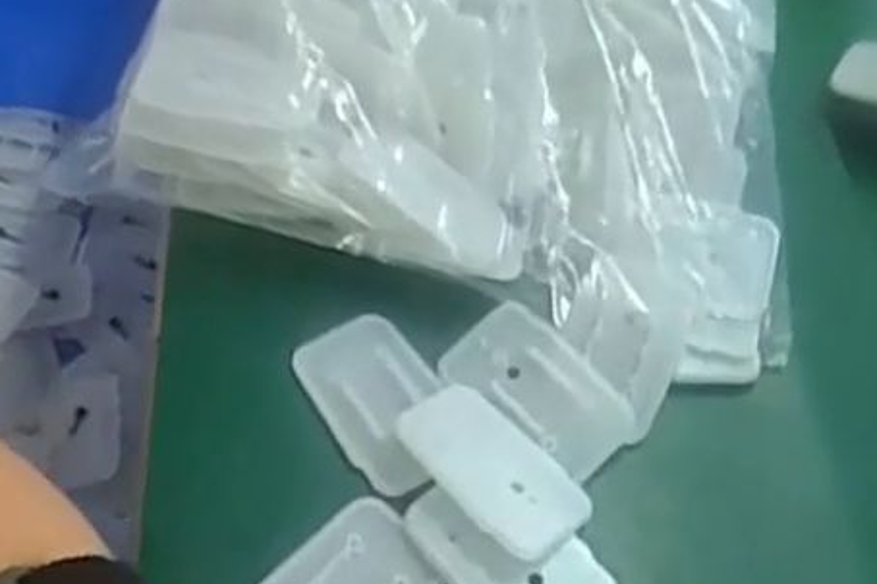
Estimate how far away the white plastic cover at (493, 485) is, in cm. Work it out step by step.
Edges: (422, 400), (565, 543)
Physical size ≈ 7.0 cm
Apparent size = √((565 - 422)² + (543 - 400)²) = 202 px
Focal length ≈ 1230 px
Distance from the camera = focal length · physical size / apparent size = 1230 · 7.0 / 202 = 42.6 cm
